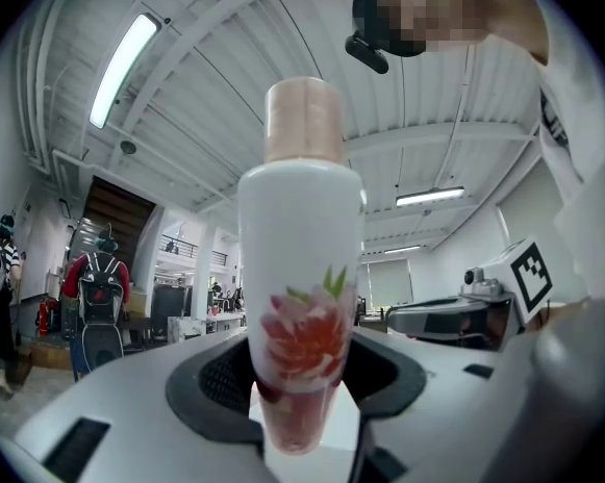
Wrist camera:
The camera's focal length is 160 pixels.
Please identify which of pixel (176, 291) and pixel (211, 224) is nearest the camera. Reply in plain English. Pixel (176, 291), by the look of it.
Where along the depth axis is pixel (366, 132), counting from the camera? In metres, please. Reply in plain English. Its depth is about 1.63 m.
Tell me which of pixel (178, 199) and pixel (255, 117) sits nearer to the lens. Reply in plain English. It looks like pixel (255, 117) is nearer.
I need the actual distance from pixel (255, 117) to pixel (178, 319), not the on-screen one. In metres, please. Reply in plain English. Estimated: 2.94 m.
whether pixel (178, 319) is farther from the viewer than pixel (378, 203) No
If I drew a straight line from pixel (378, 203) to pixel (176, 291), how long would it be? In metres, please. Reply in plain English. Estimated: 4.41 m.
